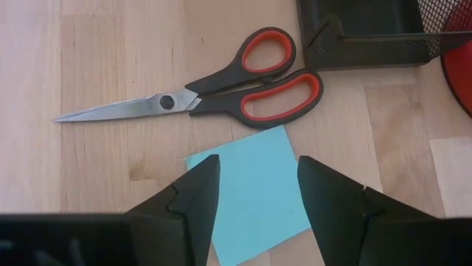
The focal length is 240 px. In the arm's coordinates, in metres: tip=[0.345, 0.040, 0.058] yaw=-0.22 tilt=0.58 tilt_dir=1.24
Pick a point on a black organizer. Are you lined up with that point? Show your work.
Black organizer: pixel (361, 38)
Going straight down, the gripper lands at: (244, 177)
Gap right in the picture ≈ 0.070 m
Gap up in the picture ≈ 0.084 m
Picture right, in the arm's axes = (cos(yaw), sin(yaw)) = (cos(-0.22), sin(-0.22)) = (0.976, -0.218)
Picture up, in the arm's axes = (-sin(yaw), cos(yaw)) = (0.218, 0.976)
Move = gap right × picture right + gap up × picture up = 0.070 × (0.976, -0.218) + 0.084 × (0.218, 0.976) = (0.087, 0.067) m
Goal = tip + move = (0.345, 0.040) + (0.087, 0.067) = (0.432, 0.107) m
Length of the move = √(0.087² + 0.067²) = 0.110 m
Lined up (within 0.02 m)? 0.110 ≥ 0.02, so no
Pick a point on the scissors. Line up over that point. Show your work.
Scissors: pixel (195, 100)
Going straight down, the gripper lands at: (244, 177)
Gap right in the picture ≈ -0.036 m
Gap up in the picture ≈ 0.055 m
Picture right, in the arm's axes = (cos(yaw), sin(yaw)) = (cos(-0.22), sin(-0.22)) = (0.976, -0.218)
Picture up, in the arm's axes = (-sin(yaw), cos(yaw)) = (0.218, 0.976)
Move = gap right × picture right + gap up × picture up = -0.036 × (0.976, -0.218) + 0.055 × (0.218, 0.976) = (-0.023, 0.062) m
Goal = tip + move = (0.345, 0.040) + (-0.023, 0.062) = (0.322, 0.102) m
Length of the move = √((-0.023)² + 0.062²) = 0.066 m
Lined up to begin with (within 0.02 m)? 0.066 ≥ 0.02, so no
